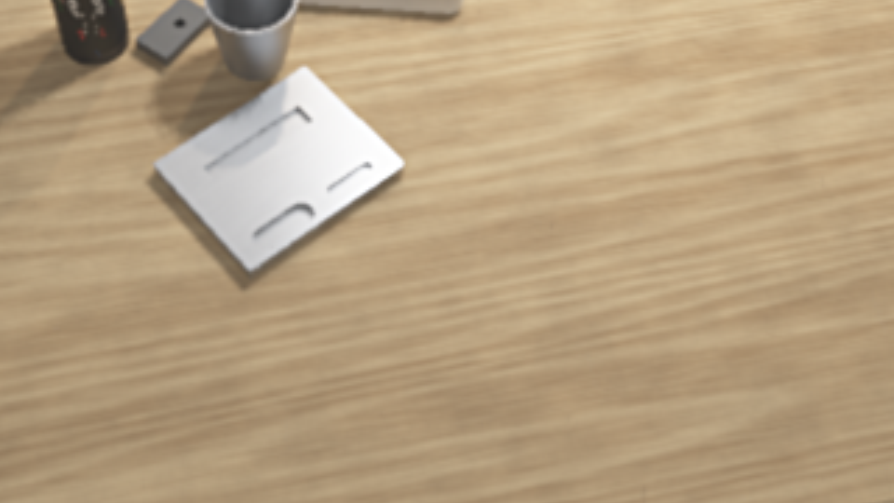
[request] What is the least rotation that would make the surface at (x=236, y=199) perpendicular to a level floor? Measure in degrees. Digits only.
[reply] 90
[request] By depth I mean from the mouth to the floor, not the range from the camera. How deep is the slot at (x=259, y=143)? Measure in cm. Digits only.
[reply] 0.5
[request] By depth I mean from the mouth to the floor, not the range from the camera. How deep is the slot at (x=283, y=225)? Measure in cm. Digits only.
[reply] 0.6
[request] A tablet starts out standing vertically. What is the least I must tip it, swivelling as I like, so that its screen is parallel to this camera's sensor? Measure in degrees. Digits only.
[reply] 59
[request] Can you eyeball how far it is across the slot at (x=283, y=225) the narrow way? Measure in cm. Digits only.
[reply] 2.2
